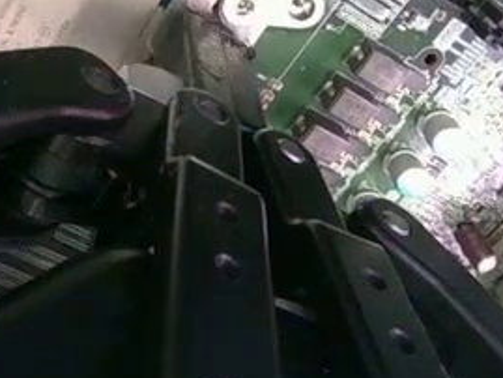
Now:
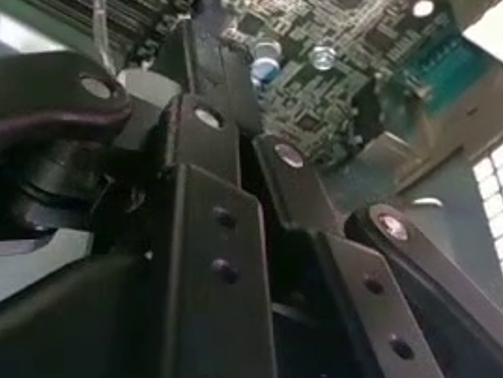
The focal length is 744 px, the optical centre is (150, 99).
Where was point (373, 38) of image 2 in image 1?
hidden
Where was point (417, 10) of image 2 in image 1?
hidden
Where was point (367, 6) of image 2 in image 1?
hidden
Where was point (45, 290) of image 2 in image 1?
on the gripper
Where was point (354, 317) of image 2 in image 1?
on the gripper
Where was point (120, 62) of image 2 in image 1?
out of view
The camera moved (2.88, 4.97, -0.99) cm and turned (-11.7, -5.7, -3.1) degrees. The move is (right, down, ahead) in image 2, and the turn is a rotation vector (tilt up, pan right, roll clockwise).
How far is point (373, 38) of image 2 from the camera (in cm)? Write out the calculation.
In image 1: hidden, so can't triangulate
Estimated depth ≈ 21.8 cm
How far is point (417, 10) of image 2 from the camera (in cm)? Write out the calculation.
In image 1: hidden, so can't triangulate
Estimated depth ≈ 19.8 cm
